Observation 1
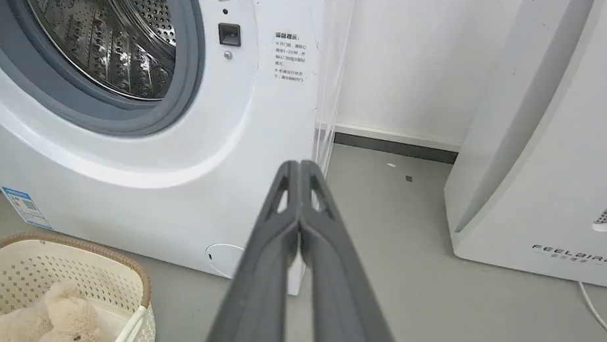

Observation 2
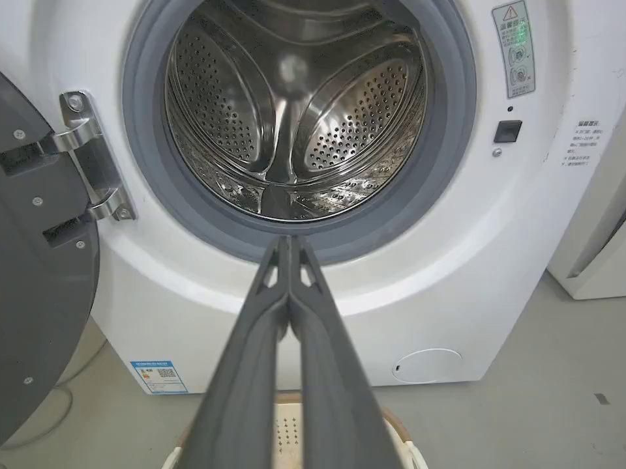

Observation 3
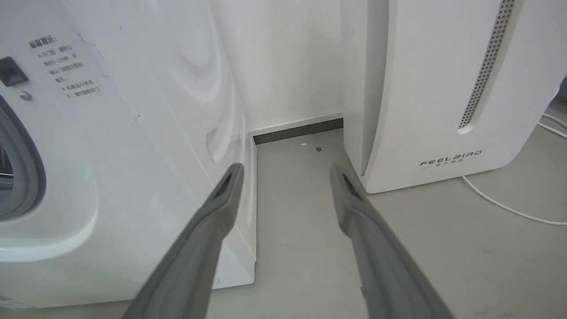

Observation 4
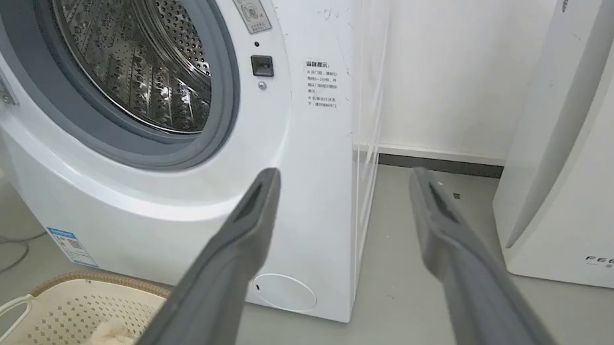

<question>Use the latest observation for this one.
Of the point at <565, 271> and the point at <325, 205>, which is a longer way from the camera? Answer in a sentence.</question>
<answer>Between the point at <325, 205> and the point at <565, 271>, the one that lies farther from the camera is the point at <565, 271>.</answer>
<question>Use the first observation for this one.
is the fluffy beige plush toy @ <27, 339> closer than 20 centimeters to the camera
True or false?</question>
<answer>false</answer>
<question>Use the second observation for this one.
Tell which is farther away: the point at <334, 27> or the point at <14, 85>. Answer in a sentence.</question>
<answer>Comparing how far the point at <334, 27> and the point at <14, 85> are from the camera, the farther is the point at <334, 27>.</answer>
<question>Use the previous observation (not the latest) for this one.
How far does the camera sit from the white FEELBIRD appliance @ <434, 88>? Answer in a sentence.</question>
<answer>The image puts the white FEELBIRD appliance @ <434, 88> at a depth of 36.4 centimeters.</answer>
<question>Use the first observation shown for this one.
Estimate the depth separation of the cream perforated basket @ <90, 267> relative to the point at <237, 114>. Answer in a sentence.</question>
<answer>The cream perforated basket @ <90, 267> is more remote from the camera than the point at <237, 114> by 14.6 centimeters.</answer>
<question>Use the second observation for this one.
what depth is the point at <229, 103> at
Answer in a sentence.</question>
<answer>From the lens, the point at <229, 103> is about 59.5 centimeters away.</answer>
